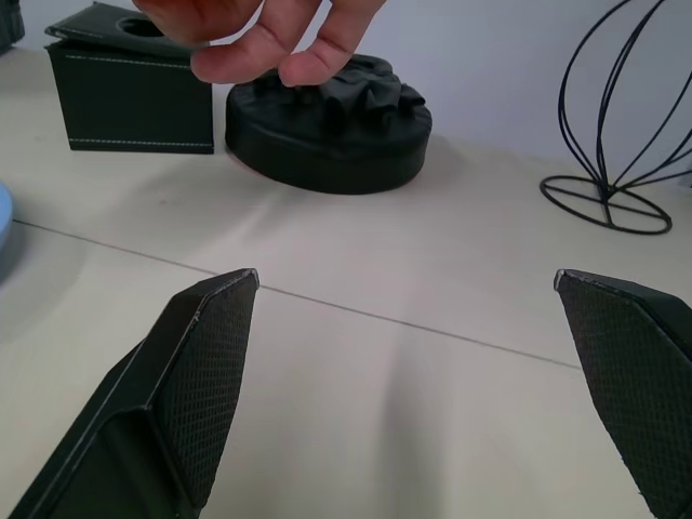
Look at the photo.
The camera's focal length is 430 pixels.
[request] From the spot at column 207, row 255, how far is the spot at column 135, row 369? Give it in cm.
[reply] My estimate is 21.2 centimeters.
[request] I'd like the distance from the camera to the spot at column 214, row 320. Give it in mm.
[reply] That's 74 millimeters.
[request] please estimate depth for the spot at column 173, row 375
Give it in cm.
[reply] Depth: 6.1 centimeters.
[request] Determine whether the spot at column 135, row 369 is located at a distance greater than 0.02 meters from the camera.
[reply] yep
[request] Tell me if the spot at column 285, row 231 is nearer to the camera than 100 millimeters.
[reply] nope
